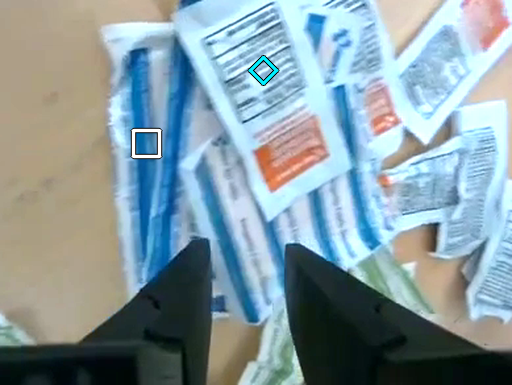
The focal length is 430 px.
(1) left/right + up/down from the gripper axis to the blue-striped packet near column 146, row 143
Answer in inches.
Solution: left: 1.1 inches, up: 1.1 inches
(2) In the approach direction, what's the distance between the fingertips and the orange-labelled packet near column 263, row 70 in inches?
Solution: around 0.9 inches
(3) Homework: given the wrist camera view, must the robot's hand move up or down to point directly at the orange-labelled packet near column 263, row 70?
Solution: up
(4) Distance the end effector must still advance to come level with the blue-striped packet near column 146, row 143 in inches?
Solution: around 0.5 inches
